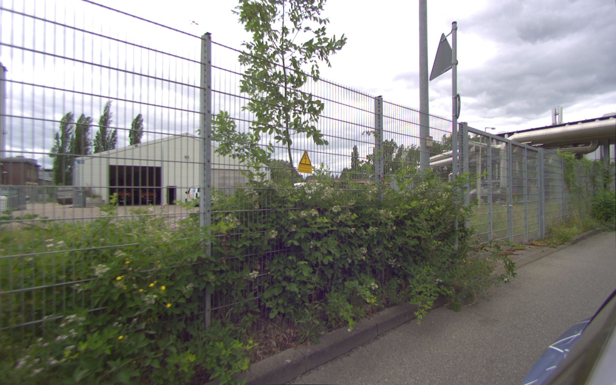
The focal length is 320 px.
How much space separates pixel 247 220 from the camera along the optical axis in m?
3.11

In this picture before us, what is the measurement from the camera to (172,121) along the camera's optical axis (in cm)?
245

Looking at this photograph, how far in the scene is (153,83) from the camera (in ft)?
7.72

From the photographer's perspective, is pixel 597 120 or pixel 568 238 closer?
pixel 568 238

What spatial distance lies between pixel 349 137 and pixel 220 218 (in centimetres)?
184

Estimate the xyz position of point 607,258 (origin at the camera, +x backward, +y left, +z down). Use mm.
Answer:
(-7124, -6795, 1490)

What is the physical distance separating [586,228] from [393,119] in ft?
35.4

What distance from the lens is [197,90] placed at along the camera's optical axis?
259 centimetres

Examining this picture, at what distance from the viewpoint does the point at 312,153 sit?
3518 millimetres

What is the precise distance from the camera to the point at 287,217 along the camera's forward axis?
3.11 meters

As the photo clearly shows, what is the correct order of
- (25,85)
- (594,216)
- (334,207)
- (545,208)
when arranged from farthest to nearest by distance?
(594,216) > (545,208) > (334,207) > (25,85)

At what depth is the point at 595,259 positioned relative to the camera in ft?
22.7

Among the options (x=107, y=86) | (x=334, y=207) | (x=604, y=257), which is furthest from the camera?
(x=604, y=257)

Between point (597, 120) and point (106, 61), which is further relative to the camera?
point (597, 120)

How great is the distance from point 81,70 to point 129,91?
0.96ft

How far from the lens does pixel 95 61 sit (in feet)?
7.02

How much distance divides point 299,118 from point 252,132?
53cm

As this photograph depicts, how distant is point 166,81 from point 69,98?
641 mm

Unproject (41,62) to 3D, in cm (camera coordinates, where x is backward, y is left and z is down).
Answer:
(-195, 160, -74)

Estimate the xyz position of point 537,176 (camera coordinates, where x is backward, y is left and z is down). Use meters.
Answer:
(-9.01, -6.62, -0.34)

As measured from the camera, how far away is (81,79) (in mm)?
2033

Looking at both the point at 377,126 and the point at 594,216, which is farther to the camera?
the point at 594,216

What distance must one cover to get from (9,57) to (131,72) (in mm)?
649
